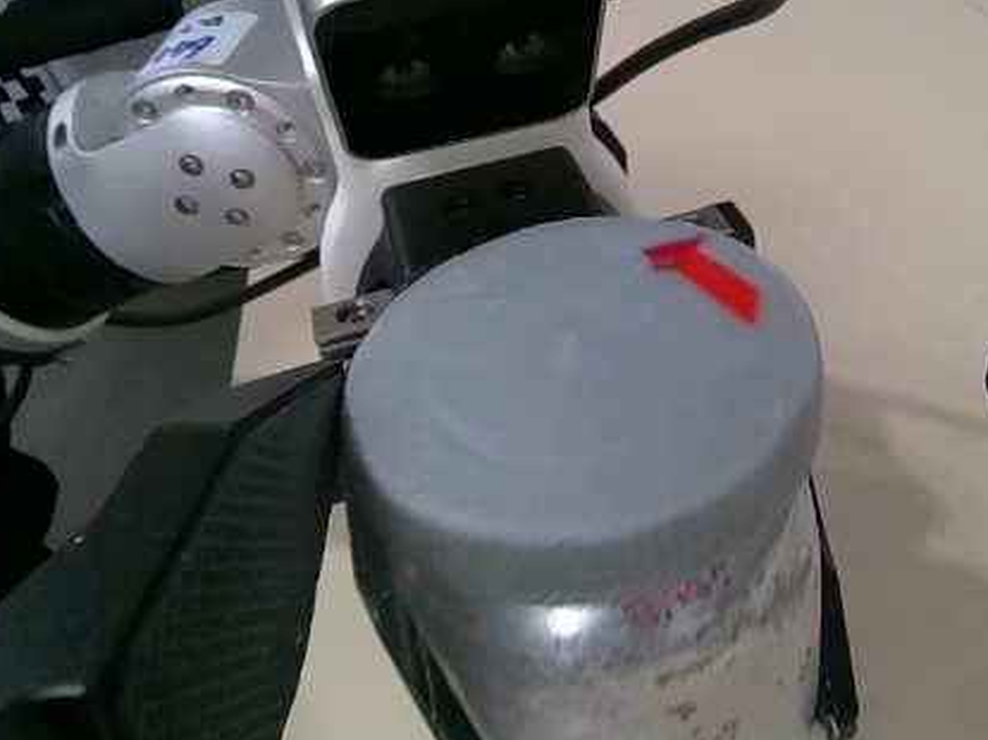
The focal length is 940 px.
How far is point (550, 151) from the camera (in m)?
0.162
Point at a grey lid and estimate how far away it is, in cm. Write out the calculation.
Position in the image: (569, 423)
Opposite edges: (348, 428), (818, 384)
Size in pixels = √((818 - 348)² + (428 - 384)²) = 472 px
True size ≈ 4.6 cm
Depth = focal length · true size / size in pixels = 940 · 4.6 / 472 = 9.2 cm
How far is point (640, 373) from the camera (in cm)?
9.1
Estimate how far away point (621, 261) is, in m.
0.104
